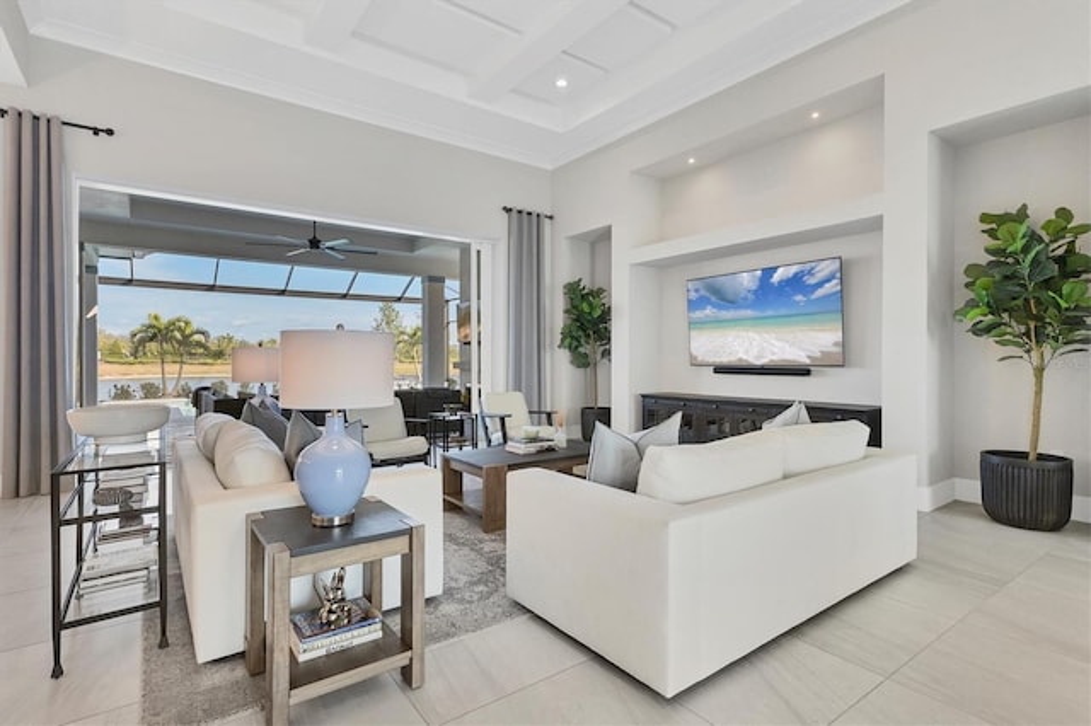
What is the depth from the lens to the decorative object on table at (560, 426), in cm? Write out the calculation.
Opposite edges: (558, 410), (561, 448)
Actual size across the line of sight ~ 30.4 cm
Size in pixels = sqrt((561 - 558)**2 + (448 - 410)**2) = 38 px
Focal length ~ 570 px
Depth = focal length * actual size / size in pixels = 570 * 30.4 / 38 = 456.0 cm
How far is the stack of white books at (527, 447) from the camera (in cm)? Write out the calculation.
Opposite edges: (504, 447), (557, 447)
Actual size across the line of sight ~ 40.2 cm
Size in pixels = 557 - 504 = 53 px
Depth = focal length * actual size / size in pixels = 570 * 40.2 / 53 = 432.3 cm
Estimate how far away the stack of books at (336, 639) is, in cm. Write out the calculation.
Opposite edges: (291, 641), (382, 616)
Actual size across the line of sight ~ 31.1 cm
Size in pixels = sqrt((382 - 291)**2 + (641 - 616)**2) = 94 px
Depth = focal length * actual size / size in pixels = 570 * 31.1 / 94 = 188.6 cm
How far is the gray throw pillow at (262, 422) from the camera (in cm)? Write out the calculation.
Opposite edges: (244, 403), (286, 436)
Actual size across the line of sight ~ 30.1 cm
Size in pixels = sqrt((286 - 244)**2 + (436 - 403)**2) = 53 px
Depth = focal length * actual size / size in pixels = 570 * 30.1 / 53 = 323.7 cm
